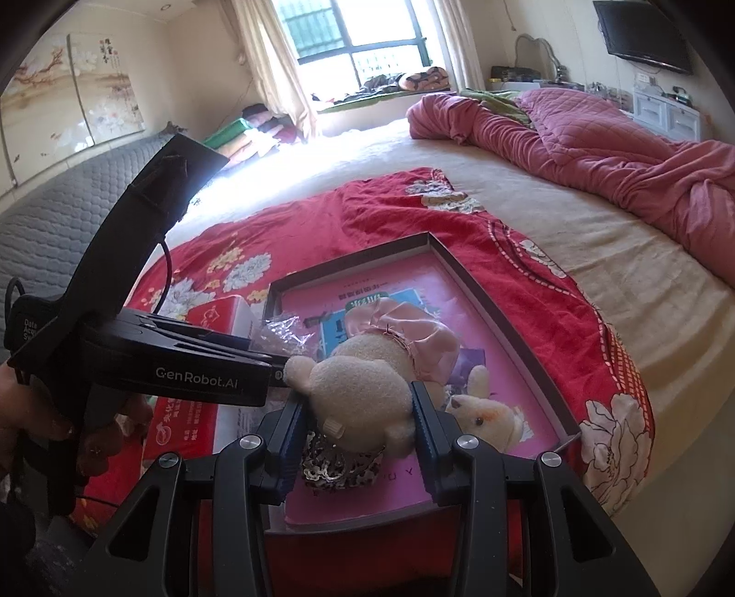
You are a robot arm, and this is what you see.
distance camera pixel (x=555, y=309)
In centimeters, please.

23.6 cm

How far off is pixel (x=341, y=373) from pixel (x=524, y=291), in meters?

0.245 m

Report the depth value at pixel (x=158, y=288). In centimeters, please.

56.7 cm

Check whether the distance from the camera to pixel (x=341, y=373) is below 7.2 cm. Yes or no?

no

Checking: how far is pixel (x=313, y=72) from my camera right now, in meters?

2.356 m

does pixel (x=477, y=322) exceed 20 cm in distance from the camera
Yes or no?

yes

